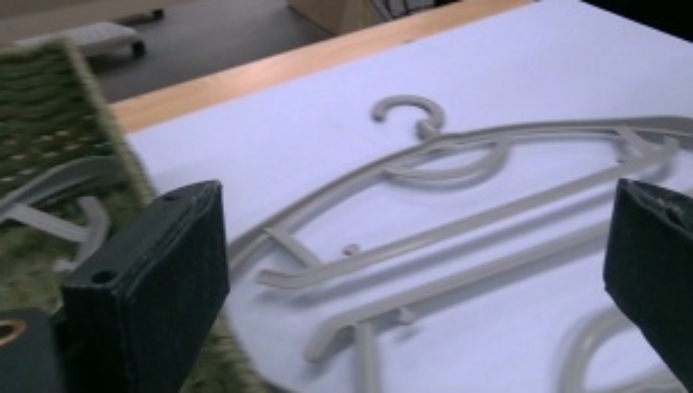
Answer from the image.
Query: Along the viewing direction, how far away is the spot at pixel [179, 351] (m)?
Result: 0.079
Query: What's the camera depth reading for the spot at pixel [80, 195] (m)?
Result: 0.341
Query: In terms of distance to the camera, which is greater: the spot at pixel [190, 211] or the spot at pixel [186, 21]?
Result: spot at pixel [186, 21]
